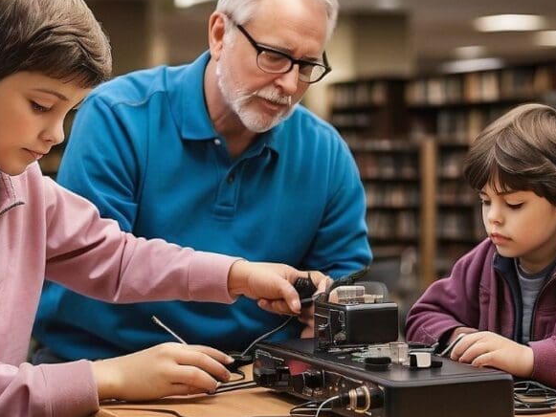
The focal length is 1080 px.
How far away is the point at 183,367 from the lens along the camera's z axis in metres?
1.42

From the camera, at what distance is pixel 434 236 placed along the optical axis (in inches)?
414

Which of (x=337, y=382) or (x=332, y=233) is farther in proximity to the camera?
(x=332, y=233)

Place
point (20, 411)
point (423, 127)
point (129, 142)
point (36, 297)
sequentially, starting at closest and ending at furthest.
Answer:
point (20, 411) → point (36, 297) → point (129, 142) → point (423, 127)

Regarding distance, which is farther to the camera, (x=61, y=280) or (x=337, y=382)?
(x=61, y=280)

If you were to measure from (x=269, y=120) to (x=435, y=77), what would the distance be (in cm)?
1056

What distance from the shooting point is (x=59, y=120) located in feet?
4.61

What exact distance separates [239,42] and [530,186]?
573 mm

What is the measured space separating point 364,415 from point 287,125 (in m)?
0.87

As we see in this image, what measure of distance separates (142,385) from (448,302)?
27.7 inches

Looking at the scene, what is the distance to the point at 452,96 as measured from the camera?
11934mm

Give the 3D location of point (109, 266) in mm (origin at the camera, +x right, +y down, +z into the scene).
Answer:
(-270, 93, 1719)

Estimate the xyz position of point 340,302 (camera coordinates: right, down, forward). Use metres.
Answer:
(0.08, 0.13, 1.49)

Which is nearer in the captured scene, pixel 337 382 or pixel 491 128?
pixel 337 382

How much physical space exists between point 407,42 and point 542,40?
489 cm

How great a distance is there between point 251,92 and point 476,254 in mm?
488

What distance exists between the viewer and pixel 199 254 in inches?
68.8

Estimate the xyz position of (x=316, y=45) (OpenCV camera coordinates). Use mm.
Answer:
(67, -287, 1906)

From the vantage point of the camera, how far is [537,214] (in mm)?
1756

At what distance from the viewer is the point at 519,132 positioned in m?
1.78

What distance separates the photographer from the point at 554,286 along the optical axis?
178 cm

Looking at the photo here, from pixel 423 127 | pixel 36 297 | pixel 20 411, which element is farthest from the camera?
pixel 423 127

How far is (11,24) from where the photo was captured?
1355 mm
